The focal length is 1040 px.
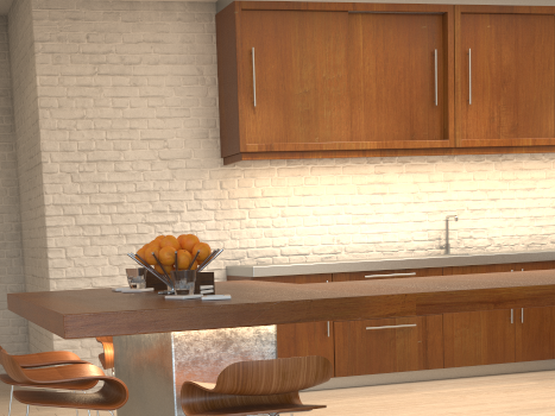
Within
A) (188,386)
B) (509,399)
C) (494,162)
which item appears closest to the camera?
(188,386)

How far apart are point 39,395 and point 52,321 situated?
43 centimetres

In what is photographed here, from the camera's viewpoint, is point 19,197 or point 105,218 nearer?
point 105,218

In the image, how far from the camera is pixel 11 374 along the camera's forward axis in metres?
3.37

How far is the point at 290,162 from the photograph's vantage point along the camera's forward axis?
26.3 feet

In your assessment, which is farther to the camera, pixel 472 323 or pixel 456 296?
pixel 472 323

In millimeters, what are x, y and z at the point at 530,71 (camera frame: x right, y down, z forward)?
(1881, -982, 8247)

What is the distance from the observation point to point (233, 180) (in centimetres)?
785

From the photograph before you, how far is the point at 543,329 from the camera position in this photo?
803 cm

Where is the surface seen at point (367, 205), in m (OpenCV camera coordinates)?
(0.69, -0.01, 8.22)

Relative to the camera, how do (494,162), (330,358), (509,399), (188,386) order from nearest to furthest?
(188,386)
(509,399)
(330,358)
(494,162)

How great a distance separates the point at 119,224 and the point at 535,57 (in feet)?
11.0

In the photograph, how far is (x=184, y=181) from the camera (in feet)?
25.3

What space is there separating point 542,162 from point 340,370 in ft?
8.55

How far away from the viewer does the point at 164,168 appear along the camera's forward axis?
767cm

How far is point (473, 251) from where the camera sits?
8522mm

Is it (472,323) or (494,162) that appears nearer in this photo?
(472,323)

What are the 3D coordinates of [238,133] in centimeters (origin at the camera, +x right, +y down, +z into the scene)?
(-28, -50, 742)

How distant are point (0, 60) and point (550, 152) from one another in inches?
177

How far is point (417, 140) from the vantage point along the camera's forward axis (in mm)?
7866

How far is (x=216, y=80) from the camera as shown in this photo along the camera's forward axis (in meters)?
7.84

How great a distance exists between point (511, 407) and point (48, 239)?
3371 mm

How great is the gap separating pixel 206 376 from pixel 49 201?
13.8 feet
